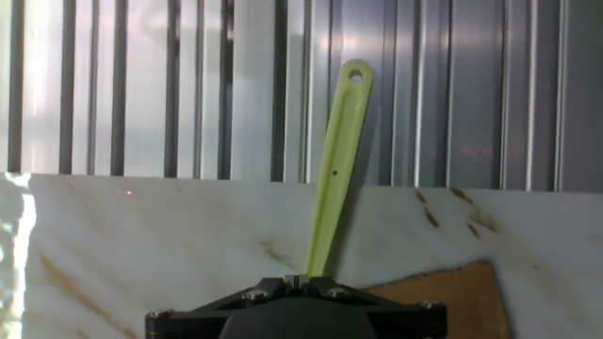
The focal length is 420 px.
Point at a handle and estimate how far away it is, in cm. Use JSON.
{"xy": [354, 81], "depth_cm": 30.7}
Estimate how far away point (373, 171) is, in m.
0.312
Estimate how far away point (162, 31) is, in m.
0.317
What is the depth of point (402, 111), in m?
0.310
